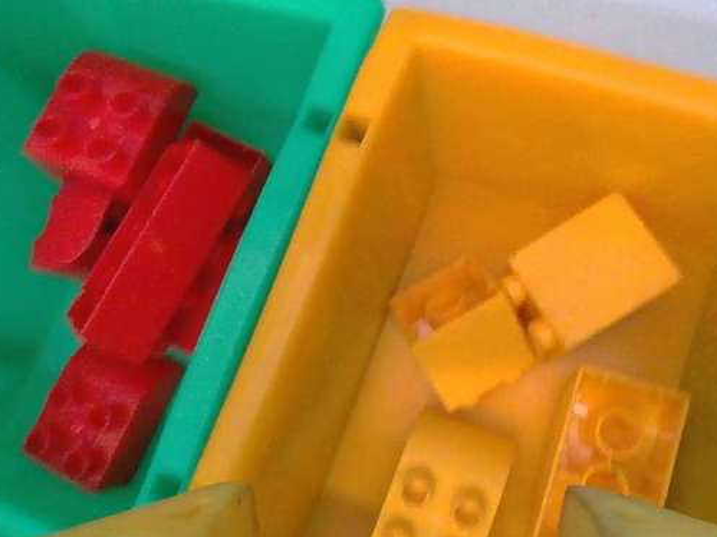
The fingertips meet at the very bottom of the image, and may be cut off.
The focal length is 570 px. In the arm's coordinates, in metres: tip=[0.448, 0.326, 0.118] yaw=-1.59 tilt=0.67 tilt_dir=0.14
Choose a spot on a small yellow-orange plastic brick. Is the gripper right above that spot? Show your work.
Small yellow-orange plastic brick: pixel (466, 332)
Spot straight below the gripper: (437, 473)
Error right in the picture: about 0.009 m
Error up in the picture: about 0.041 m
Picture right, in the arm's axes = (cos(yaw), sin(yaw)) = (cos(-1.59), sin(-1.59)) = (-0.019, -1.000)
Picture up, in the arm's axes = (-sin(yaw), cos(yaw)) = (1.000, -0.019)
Move = error right * picture right + error up * picture up = 0.009 * (-0.019, -1.000) + 0.041 * (1.000, -0.019) = (0.041, -0.010) m
Goal = tip + move = (0.448, 0.326) + (0.041, -0.010) = (0.489, 0.316) m
Distance to move = sqrt(0.041^2 + (-0.010)^2) = 0.042 m
Lined up (within 0.02 m)? 0.042 >= 0.02, so no
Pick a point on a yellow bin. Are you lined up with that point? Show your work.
Yellow bin: pixel (482, 134)
Spot straight below the gripper: (437, 473)
Error right in the picture: about 0.014 m
Error up in the picture: about 0.094 m
Picture right, in the arm's axes = (cos(yaw), sin(yaw)) = (cos(-1.59), sin(-1.59)) = (-0.019, -1.000)
Picture up, in the arm's axes = (-sin(yaw), cos(yaw)) = (1.000, -0.019)
Move = error right * picture right + error up * picture up = 0.014 * (-0.019, -1.000) + 0.094 * (1.000, -0.019) = (0.094, -0.016) m
Goal = tip + move = (0.448, 0.326) + (0.094, -0.016) = (0.542, 0.310) m
Distance to move = sqrt(0.094^2 + (-0.016)^2) = 0.095 m
Lined up (within 0.02 m)? 0.095 >= 0.02, so no
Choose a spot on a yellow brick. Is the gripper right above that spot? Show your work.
Yellow brick: pixel (437, 514)
Spot straight below the gripper: (437, 473)
Error right in the picture: about 0.000 m
Error up in the picture: about -0.011 m
Picture right, in the arm's axes = (cos(yaw), sin(yaw)) = (cos(-1.59), sin(-1.59)) = (-0.019, -1.000)
Picture up, in the arm's axes = (-sin(yaw), cos(yaw)) = (1.000, -0.019)
Move = error right * picture right + error up * picture up = 0.000 * (-0.019, -1.000) + (-0.011) * (1.000, -0.019) = (-0.011, 0.000) m
Goal = tip + move = (0.448, 0.326) + (-0.011, 0.000) = (0.437, 0.326) m
Distance to move = sqrt((-0.011)^2 + 0.000^2) = 0.011 m
Lined up (within 0.02 m)? 0.011 < 0.02, so yes
